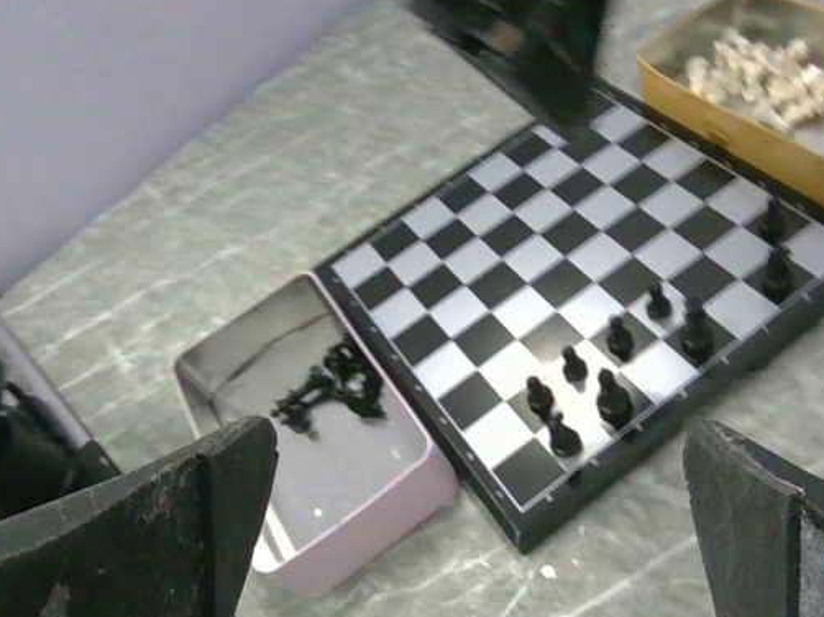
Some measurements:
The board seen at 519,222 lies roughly 378 mm from the fingertips.
